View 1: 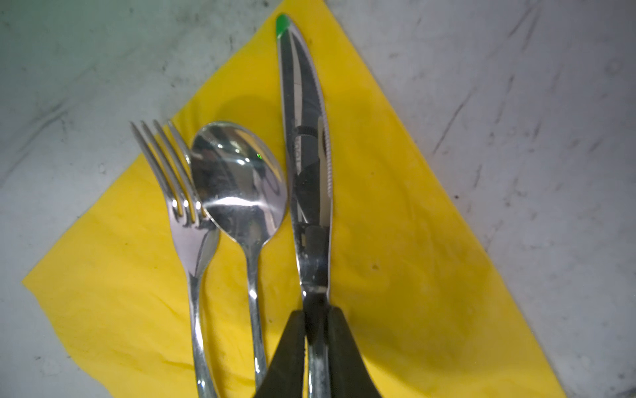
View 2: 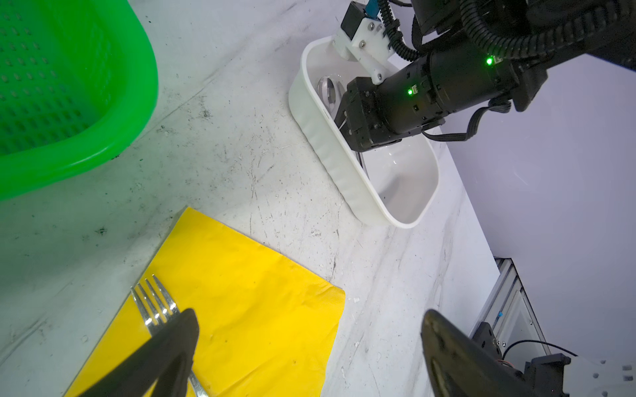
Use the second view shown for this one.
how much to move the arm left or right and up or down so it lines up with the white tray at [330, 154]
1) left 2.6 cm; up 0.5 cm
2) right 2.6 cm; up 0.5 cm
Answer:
2
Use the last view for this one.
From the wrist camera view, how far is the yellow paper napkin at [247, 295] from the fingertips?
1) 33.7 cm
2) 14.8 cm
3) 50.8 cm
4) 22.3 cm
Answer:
2
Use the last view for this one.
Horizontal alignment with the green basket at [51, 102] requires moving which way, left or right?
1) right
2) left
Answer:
2
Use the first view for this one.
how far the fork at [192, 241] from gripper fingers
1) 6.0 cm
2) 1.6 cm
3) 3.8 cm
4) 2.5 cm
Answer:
1
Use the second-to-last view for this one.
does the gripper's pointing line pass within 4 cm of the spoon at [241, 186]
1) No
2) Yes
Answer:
1
